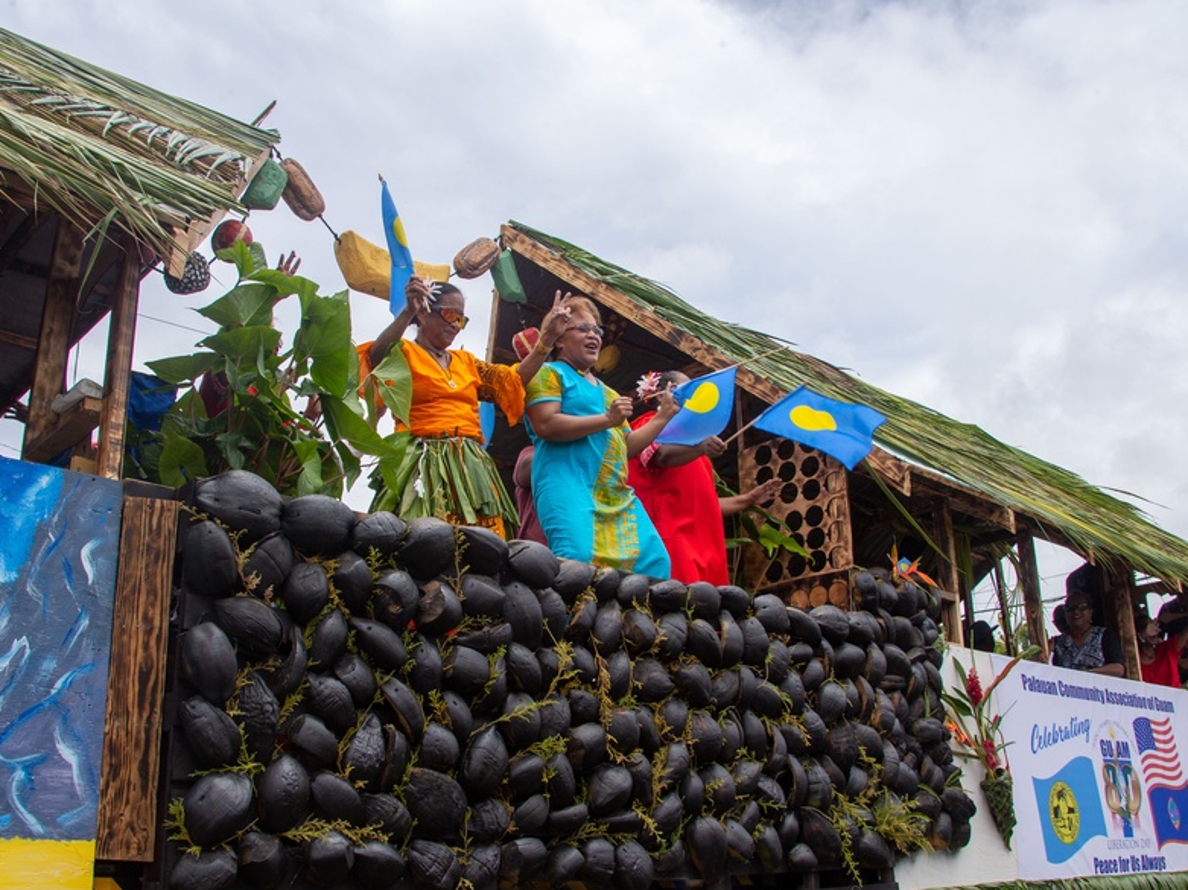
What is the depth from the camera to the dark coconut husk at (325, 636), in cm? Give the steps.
Opposite edges: (332, 610), (324, 670)
Physical span across the view ≈ 19.3 cm
Apparent span = sqrt((332 - 324)^2 + (670 - 610)^2) = 61 px
Focal length ≈ 1260 px
Distance from the camera = focal length * physical span / apparent span = 1260 * 19.3 / 61 = 398.7 cm
